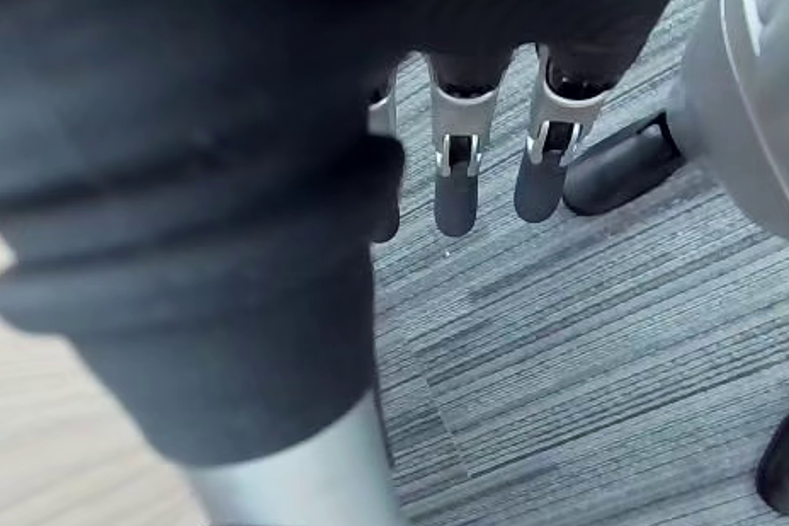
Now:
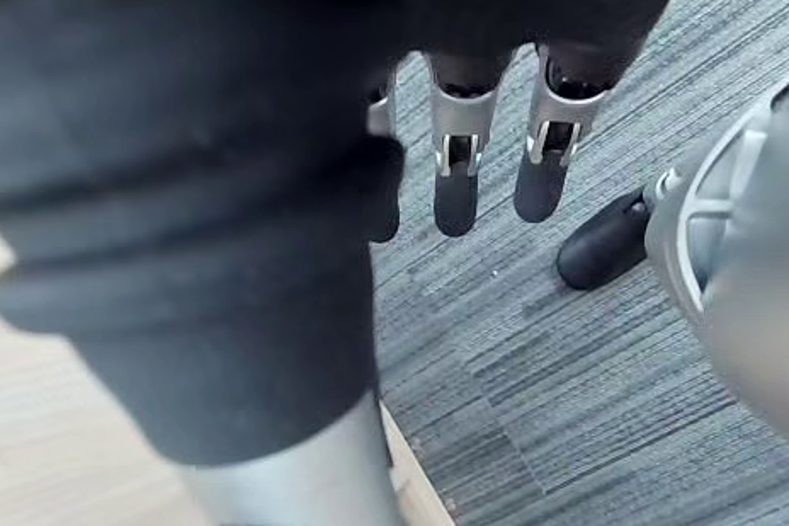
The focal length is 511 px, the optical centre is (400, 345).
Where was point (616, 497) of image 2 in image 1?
[536, 487]
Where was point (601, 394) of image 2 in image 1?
[534, 385]
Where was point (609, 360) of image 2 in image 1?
[545, 352]
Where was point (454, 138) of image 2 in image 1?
on the gripper
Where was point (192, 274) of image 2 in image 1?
on the gripper
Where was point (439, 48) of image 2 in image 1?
on the gripper
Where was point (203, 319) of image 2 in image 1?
on the gripper
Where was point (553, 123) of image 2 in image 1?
on the gripper
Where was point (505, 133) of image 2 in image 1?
hidden
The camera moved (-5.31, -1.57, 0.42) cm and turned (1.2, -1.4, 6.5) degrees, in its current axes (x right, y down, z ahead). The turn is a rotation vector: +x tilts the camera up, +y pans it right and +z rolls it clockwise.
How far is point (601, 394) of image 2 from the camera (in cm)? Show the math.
In image 1: (534, 385)
Lens distortion: small
With the camera's turn undone = (534, 385) rotated by (-1.2, 1.4, -6.5) degrees = (552, 380)
Disparity in x = 552 − 601 = -49 px
Pixels from centre = 552 − 400 = 152 px
Depth = (focal length × move right − pixels from centre × move ahead) / disparity = (511 × (-5.31) − 152 × 0.42) / (-49) = (-2713.41 − 63.84) / (-49) = -2777.25 / (-49) = 56.7 cm
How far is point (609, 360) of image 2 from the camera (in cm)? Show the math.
In image 1: (545, 352)
Lens distortion: small
With the camera's turn undone = (545, 352) rotated by (-1.2, 1.4, -6.5) degrees = (559, 345)
Disparity in x = 559 − 609 = -50 px
Pixels from centre = 559 − 400 = 159 px
Depth = (focal length × move right − pixels from centre × move ahead) / disparity = (511 × (-5.31) − 159 × 0.42) / (-50) = (-2713.41 − 66.78) / (-50) = -2780.19 / (-50) = 55.6 cm
